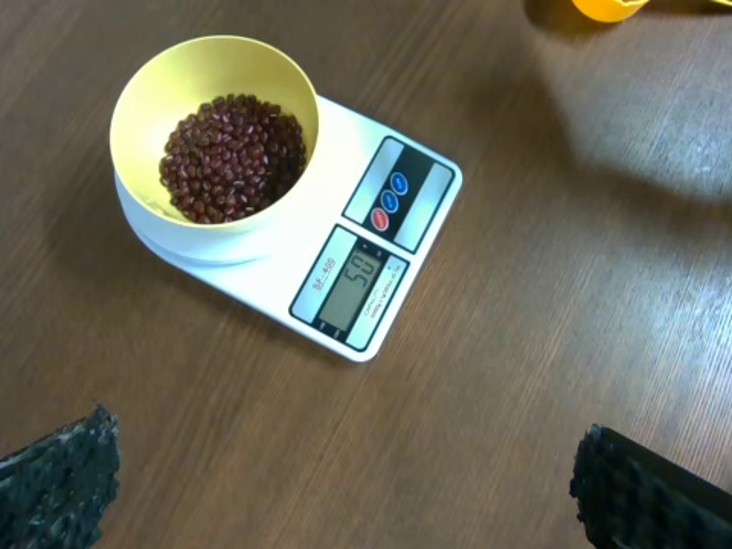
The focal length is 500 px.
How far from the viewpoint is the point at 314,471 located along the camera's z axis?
31.1 centimetres

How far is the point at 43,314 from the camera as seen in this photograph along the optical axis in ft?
1.100

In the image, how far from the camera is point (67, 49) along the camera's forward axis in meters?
0.388

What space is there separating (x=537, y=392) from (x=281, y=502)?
0.178m

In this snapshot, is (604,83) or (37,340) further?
(604,83)

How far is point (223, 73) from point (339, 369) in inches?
8.04

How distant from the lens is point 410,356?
1.082ft

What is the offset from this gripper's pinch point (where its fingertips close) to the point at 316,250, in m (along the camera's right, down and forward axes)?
(-0.029, -0.049, 0.228)

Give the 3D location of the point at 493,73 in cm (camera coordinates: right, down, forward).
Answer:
(9.8, -15.4, 38.2)

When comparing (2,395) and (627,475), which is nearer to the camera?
(627,475)

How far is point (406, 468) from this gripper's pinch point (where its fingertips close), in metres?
0.237

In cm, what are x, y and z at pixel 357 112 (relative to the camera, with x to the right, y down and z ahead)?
(-0.6, -12.2, 37.4)

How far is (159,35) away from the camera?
15.39 inches

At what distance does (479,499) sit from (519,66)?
12.37 inches

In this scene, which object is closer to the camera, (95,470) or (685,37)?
(95,470)

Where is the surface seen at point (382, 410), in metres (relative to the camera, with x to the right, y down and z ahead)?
(0.010, 0.088, 0.321)

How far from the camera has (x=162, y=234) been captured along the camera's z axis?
306mm

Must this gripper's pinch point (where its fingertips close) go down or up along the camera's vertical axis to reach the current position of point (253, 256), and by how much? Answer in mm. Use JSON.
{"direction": "up", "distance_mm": 45}

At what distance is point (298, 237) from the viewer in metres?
0.323

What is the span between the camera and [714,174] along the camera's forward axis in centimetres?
36.3

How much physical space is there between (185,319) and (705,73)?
429 millimetres

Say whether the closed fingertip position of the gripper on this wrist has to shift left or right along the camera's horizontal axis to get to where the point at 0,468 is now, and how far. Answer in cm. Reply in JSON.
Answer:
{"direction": "left", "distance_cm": 5.0}

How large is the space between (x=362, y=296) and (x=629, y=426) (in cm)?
19.1

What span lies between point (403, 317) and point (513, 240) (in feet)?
0.314

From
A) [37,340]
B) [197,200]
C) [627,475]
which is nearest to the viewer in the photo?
[627,475]

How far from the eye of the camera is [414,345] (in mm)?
332

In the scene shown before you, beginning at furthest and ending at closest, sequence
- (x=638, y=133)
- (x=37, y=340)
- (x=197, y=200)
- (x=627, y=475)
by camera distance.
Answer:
1. (x=638, y=133)
2. (x=37, y=340)
3. (x=197, y=200)
4. (x=627, y=475)
